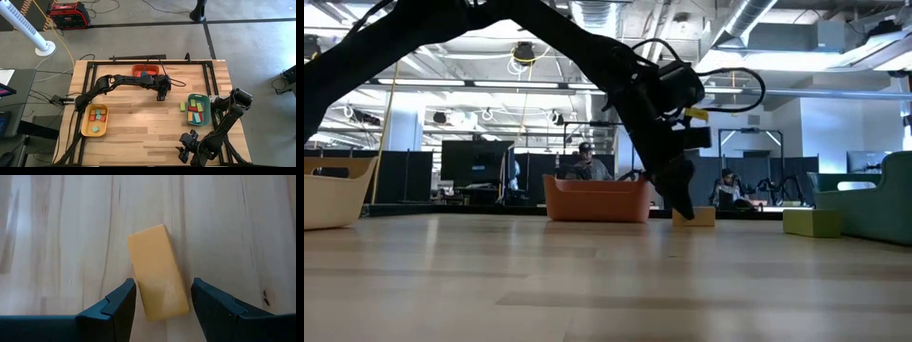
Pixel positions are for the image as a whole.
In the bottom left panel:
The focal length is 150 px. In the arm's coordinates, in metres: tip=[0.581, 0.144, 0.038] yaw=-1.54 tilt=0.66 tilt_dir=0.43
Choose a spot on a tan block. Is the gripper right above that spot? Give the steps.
Tan block: at (158, 271)
Where the gripper would land: (162, 286)
Offset right in the picture ≈ -0.001 m
Offset up in the picture ≈ 0.009 m
Picture right, in the arm's axes = (cos(yaw), sin(yaw)) = (cos(-1.54), sin(-1.54)) = (0.031, -1.000)
Picture up, in the arm's axes = (-sin(yaw), cos(yaw)) = (1.000, 0.031)
Move = offset right * picture right + offset up * picture up = -0.001 * (0.031, -1.000) + 0.009 * (1.000, 0.031) = (0.009, 0.001) m
New position = tip + move = (0.581, 0.144) + (0.009, 0.001) = (0.590, 0.145) m
Distance to move = sqrt(0.009^2 + 0.001^2) = 0.009 m
Lined up (within 0.02 m)? 0.009 < 0.02, so yes
